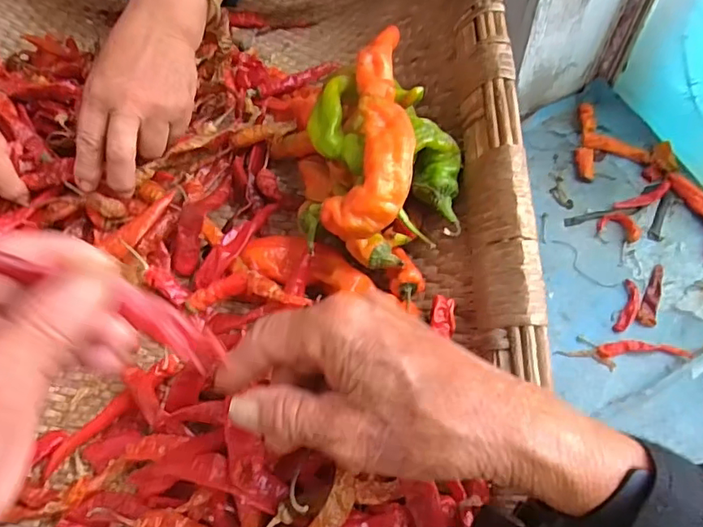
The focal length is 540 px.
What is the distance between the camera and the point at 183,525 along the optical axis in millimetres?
287

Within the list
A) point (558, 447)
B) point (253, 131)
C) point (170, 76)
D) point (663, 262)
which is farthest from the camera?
point (663, 262)

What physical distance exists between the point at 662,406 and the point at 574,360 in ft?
0.407

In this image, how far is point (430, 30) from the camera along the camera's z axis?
450mm

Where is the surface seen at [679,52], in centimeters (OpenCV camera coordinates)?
(51.5, -33.3, 84.5)

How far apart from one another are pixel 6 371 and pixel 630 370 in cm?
77.4

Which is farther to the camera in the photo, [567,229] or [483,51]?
[567,229]

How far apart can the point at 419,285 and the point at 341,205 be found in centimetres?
7.7

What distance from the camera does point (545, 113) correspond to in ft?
3.253

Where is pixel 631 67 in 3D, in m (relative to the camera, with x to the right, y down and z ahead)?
(0.492, -0.345, 0.944)

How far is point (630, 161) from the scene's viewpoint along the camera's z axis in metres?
0.953

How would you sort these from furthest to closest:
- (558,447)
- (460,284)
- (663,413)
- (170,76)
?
(663,413), (170,76), (460,284), (558,447)

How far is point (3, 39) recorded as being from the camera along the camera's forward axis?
55.4 cm

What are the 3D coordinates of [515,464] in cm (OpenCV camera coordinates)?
(5.6, 6.9, 18.5)

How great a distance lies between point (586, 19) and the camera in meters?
0.850

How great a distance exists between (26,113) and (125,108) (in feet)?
0.481

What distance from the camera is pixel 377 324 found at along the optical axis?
20.6 cm

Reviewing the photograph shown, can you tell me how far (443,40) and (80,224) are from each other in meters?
0.314

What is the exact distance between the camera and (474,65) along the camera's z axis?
0.379 m

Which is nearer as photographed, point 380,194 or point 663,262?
point 380,194

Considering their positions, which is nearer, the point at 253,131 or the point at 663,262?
the point at 253,131

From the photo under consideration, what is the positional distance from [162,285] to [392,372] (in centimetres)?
22.6

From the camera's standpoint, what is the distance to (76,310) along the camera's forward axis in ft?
0.685
